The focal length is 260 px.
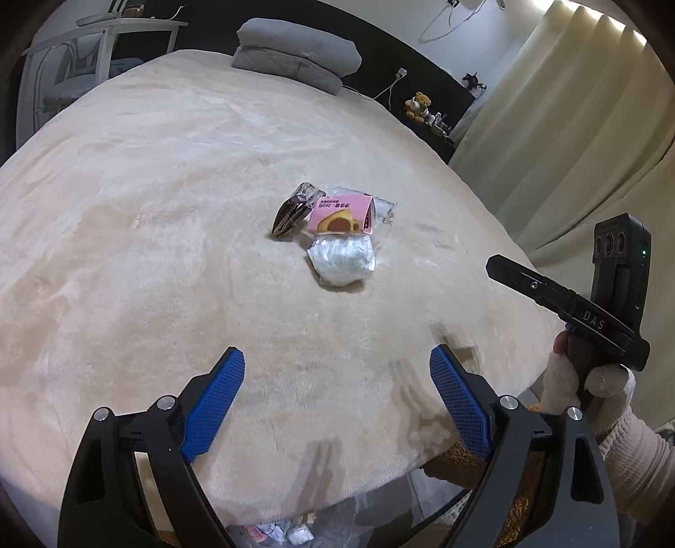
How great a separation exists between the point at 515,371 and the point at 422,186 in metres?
0.477

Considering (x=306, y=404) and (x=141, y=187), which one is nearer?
(x=306, y=404)

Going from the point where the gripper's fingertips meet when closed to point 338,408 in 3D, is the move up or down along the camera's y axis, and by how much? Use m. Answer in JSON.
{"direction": "down", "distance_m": 0.067}

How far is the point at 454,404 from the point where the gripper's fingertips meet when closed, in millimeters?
65

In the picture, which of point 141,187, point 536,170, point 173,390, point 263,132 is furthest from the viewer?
point 536,170

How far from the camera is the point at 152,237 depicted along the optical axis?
18.2cm

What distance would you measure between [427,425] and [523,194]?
166.8 cm

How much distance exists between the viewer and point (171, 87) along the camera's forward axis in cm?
42.6

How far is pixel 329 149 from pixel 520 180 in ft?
5.116

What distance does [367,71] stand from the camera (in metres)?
1.419

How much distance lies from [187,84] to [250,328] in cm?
74.4

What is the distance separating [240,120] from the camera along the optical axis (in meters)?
0.410

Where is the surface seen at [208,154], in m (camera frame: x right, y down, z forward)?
(-0.178, -0.174, 0.293)

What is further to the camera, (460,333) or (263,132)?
(263,132)

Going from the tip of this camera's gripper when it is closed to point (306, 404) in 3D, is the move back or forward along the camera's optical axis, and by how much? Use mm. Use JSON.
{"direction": "forward", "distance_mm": 51}

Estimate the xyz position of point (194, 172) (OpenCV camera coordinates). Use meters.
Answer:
(-0.174, -0.132, 0.259)

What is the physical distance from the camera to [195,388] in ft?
0.254

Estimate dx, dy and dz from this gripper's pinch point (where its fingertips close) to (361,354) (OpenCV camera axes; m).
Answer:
(0.020, 0.030, 0.093)

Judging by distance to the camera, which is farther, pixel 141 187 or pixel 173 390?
pixel 141 187

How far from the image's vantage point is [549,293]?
0.452 ft

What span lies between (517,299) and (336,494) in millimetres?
514

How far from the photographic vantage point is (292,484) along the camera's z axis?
144 mm

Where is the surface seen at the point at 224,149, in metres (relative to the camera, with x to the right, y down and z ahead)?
(-0.166, -0.192, 0.316)

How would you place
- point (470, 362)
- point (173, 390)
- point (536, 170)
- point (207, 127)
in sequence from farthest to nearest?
1. point (536, 170)
2. point (207, 127)
3. point (470, 362)
4. point (173, 390)

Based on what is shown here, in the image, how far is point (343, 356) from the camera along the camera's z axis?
0.704ft

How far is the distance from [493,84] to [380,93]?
1.178m

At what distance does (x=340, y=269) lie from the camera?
23.9 cm
